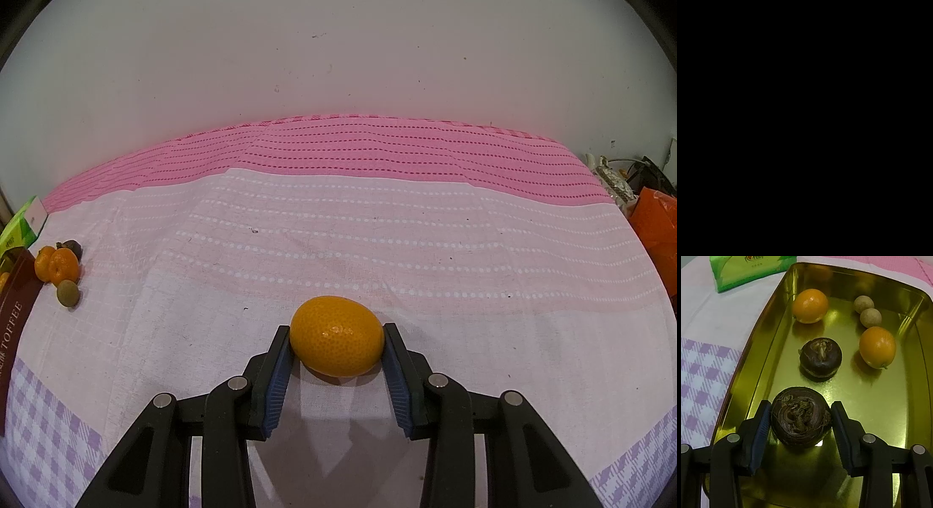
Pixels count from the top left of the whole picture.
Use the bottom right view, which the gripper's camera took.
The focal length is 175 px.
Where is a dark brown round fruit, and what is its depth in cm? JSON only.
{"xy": [800, 417], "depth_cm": 9.8}
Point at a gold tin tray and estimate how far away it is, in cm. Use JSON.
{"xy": [754, 349], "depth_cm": 12.9}
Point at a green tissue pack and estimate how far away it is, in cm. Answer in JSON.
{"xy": [753, 257], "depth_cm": 20.8}
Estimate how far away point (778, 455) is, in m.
0.120
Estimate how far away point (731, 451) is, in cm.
6.7
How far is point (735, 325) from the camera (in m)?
0.190
